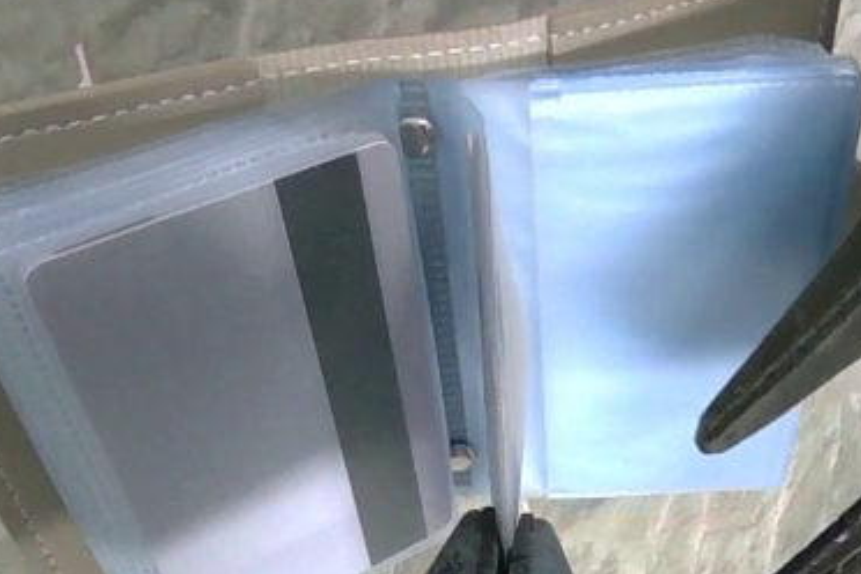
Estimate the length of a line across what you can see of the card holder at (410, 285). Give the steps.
True size ~ 13.0 cm
Opposite edges: (36, 446), (842, 209)
Size in pixels = sqrt((842 - 36)**2 + (446 - 209)**2) = 840 px
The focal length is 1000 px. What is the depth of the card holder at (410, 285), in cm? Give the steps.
Depth = focal length * true size / size in pixels = 1000 * 13.0 / 840 = 15.5 cm
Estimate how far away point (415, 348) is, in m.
0.169
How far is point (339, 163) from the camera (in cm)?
14.6
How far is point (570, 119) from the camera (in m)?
0.157
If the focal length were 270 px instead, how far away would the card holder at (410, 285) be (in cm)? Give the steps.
Depth = focal length * true size / size in pixels = 270 * 13.0 / 840 = 4.2 cm
